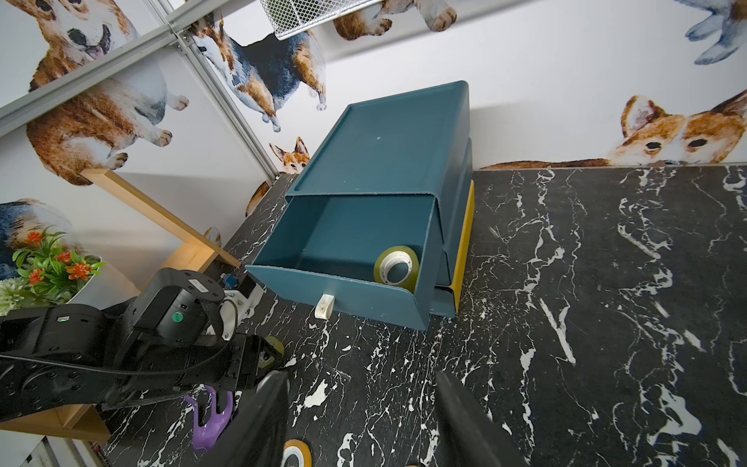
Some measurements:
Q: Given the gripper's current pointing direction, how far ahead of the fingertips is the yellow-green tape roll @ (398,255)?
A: approximately 17.5 centimetres
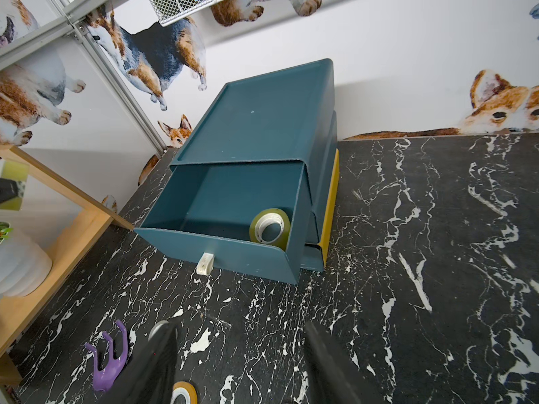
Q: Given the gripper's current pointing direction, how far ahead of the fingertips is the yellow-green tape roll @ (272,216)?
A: approximately 16.7 centimetres
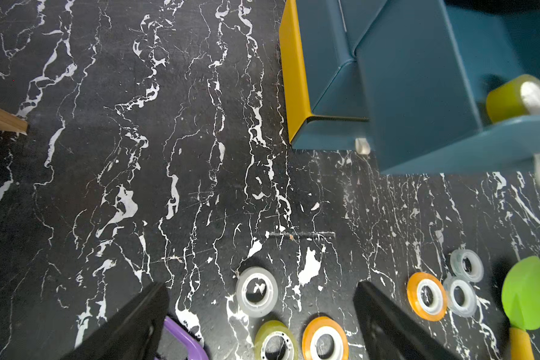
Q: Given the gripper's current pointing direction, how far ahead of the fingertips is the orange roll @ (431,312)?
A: approximately 10.0 centimetres
